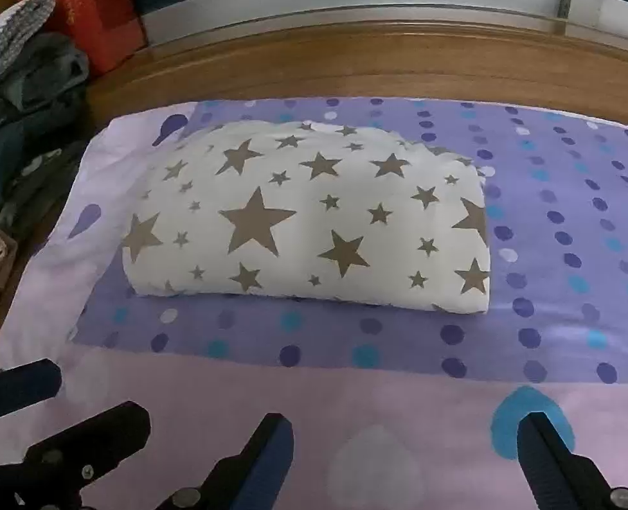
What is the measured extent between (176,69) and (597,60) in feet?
1.43

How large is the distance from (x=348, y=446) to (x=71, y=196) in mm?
397

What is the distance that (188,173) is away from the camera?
245mm

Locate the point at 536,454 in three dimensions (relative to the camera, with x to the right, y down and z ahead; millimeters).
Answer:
(58, 53, 83)

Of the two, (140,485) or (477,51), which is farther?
(477,51)

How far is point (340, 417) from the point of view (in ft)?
0.58

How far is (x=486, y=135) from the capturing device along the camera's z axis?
30.9 centimetres

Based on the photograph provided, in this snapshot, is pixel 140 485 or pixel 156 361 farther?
pixel 156 361

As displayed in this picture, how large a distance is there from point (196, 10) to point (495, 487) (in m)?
0.60

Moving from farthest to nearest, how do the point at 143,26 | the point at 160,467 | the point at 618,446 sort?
the point at 143,26
the point at 160,467
the point at 618,446

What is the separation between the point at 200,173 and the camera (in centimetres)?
24.1

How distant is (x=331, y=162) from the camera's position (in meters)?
0.22

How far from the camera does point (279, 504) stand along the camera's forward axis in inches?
6.05

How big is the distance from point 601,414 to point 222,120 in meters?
0.40

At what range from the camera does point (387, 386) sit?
0.18 m

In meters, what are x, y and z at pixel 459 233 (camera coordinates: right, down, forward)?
(0.074, -0.012, 0.195)

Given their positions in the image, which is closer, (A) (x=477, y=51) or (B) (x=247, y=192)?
(B) (x=247, y=192)

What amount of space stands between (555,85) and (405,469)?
1.234 feet

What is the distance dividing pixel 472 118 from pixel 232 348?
0.28 metres

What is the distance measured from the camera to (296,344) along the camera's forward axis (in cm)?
20.8

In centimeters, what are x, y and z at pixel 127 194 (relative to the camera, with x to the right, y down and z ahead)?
(-18.1, -6.3, 34.9)

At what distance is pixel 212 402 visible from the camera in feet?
0.64

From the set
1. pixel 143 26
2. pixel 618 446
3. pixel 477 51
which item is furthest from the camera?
pixel 143 26
